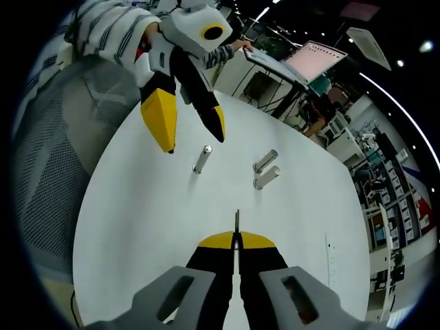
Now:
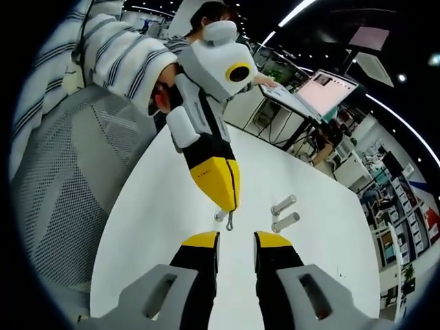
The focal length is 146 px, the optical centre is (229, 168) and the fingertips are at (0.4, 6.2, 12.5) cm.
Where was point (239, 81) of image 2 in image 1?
[213, 39]
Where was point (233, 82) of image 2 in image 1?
[208, 40]
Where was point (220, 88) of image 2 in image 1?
[196, 45]
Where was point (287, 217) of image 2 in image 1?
[268, 172]
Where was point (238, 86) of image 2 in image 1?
[213, 44]
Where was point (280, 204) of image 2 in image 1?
[261, 160]
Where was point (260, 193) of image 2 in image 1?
[241, 150]
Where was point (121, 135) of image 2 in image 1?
[110, 108]
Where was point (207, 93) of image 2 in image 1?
[185, 51]
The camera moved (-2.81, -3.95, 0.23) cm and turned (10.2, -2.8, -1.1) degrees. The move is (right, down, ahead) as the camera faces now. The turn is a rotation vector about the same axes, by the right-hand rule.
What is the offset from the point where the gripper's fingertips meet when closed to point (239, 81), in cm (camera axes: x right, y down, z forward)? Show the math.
In image 1: (213, 39)
Lens distortion: too large to triangulate
Depth by eye ≈ 13.9 cm
Right of the camera ≈ 1.1 cm
Down from the camera ≈ -9.5 cm
From the fingertips = (right, down, depth) - fingertips = (1.1, -9.5, 13.9) - (0.4, 6.2, 12.5) = (0.7, -15.7, 1.4) cm
Between the fingers? no
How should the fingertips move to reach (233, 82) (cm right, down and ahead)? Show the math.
In image 1: (208, 40)
Lens distortion: too large to triangulate
Depth by eye ≈ 13.9 cm
Right of the camera ≈ 0.5 cm
Down from the camera ≈ -9.3 cm
From the fingertips = (right, down, depth) - fingertips = (0.5, -9.3, 13.9) - (0.4, 6.2, 12.5) = (0.1, -15.5, 1.4) cm
Between the fingers? no
